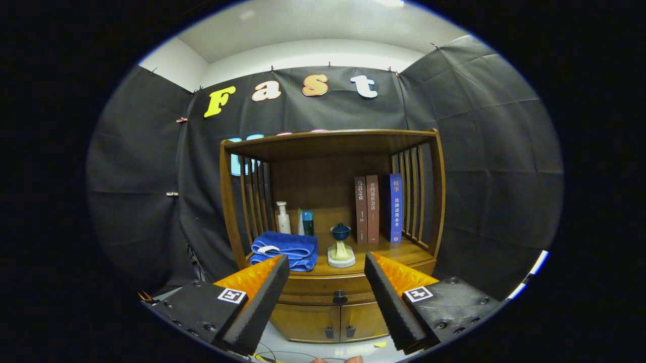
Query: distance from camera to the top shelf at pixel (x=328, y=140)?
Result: About 38.4 cm.
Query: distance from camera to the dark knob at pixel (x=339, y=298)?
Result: About 34.7 cm.
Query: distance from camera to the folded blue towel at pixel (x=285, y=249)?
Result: About 39.9 cm.
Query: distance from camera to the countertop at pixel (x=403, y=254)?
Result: About 41.0 cm.
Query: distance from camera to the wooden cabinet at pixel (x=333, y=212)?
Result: About 68.3 cm.
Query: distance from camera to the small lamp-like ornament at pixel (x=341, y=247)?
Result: About 41.6 cm.
